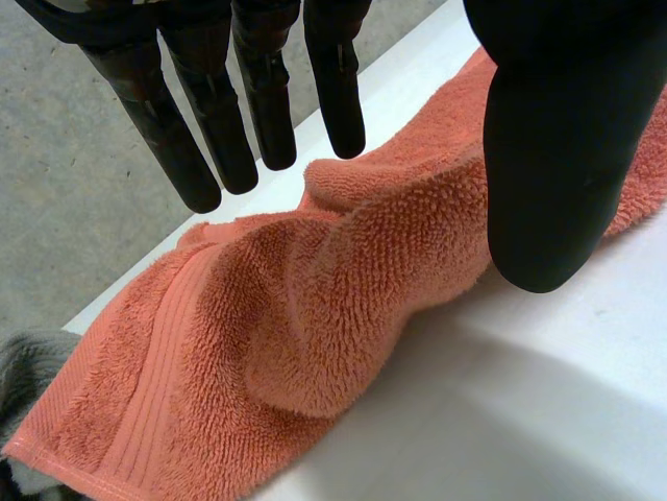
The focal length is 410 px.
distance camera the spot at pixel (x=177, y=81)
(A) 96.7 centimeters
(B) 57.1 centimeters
B
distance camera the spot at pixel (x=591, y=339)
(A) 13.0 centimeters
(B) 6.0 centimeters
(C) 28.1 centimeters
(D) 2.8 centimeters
A
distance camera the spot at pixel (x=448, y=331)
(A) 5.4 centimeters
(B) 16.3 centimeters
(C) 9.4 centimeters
B
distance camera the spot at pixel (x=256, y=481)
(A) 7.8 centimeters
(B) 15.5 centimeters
B
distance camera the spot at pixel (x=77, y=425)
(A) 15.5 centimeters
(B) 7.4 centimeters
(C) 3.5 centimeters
A
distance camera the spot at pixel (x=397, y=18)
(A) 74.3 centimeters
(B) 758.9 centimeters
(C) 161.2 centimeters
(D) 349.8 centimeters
A
